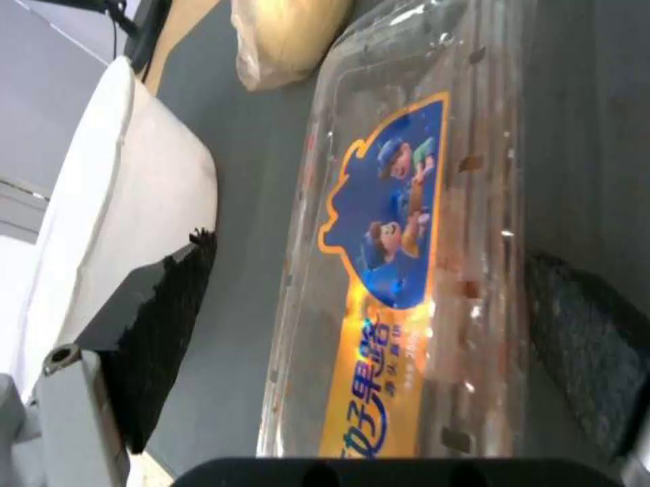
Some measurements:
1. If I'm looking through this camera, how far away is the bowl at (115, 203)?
approximately 20.9cm
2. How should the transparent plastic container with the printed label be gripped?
It should be gripped gently by its sides, as the thin plastic may crush under pressure.
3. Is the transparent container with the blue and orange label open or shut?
Shut
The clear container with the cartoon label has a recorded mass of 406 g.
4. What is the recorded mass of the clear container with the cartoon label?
The recorded mass of the container is 406 g.
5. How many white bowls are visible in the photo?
One bowl
